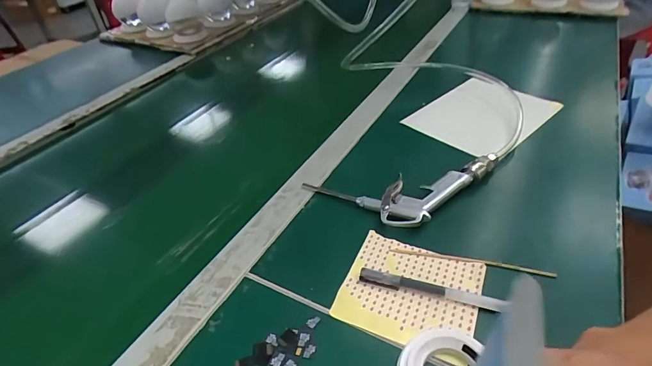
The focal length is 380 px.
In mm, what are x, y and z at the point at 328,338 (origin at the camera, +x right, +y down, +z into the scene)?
(2, 125, 308)

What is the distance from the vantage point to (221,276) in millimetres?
363

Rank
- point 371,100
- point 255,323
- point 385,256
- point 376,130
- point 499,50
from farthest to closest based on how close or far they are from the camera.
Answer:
point 499,50
point 371,100
point 376,130
point 385,256
point 255,323

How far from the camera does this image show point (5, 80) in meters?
1.536

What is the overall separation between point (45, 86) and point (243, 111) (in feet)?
3.551

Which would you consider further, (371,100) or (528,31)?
(528,31)

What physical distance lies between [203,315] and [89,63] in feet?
5.387

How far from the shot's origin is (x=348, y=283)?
344mm

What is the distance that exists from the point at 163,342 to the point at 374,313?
0.573ft

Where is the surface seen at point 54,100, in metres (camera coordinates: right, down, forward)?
(-1.164, -0.353, 1.648)

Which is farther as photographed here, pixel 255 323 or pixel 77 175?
pixel 77 175

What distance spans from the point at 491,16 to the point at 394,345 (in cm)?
81.5

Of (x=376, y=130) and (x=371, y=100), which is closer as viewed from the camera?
(x=376, y=130)

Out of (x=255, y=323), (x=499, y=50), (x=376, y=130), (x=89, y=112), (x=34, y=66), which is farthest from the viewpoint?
(x=34, y=66)

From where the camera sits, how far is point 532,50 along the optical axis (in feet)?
3.461

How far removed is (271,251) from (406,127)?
0.281 metres

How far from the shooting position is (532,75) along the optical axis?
3.744ft

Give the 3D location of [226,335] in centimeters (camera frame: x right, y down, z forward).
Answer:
(-8.2, 12.6, 31.6)

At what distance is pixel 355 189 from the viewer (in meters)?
0.513

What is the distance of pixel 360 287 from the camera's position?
0.341 m

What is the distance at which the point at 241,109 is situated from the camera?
3.560 ft

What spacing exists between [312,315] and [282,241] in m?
0.088

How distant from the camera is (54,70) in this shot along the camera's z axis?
61.91 inches
